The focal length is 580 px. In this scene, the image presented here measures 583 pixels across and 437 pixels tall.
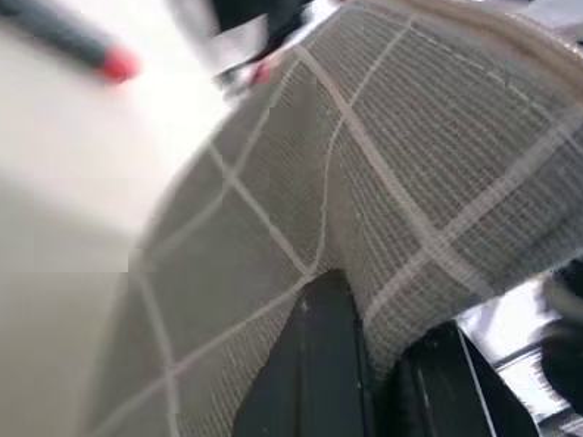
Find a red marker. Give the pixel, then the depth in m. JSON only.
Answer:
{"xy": [34, 16], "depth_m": 0.274}

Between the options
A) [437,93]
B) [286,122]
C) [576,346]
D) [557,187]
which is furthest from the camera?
[576,346]

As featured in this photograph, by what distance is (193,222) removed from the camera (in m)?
0.153

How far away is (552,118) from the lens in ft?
0.221

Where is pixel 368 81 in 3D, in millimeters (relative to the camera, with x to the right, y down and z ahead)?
(14, -25, 107)

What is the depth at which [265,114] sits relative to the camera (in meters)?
0.145

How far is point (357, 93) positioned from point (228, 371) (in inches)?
2.22

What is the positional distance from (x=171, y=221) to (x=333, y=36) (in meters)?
0.070

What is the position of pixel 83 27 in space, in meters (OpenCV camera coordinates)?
(-0.110, -0.101, 0.310)

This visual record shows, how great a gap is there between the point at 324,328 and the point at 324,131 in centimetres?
5.4

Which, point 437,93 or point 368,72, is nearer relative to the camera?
point 437,93

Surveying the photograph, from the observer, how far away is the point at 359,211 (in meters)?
0.087

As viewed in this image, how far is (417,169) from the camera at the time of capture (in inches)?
3.20

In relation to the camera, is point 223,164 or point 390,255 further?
point 223,164

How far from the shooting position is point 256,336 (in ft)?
0.351

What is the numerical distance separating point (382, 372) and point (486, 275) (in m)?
0.018

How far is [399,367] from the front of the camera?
0.069 meters

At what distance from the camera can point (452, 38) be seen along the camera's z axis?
91 mm
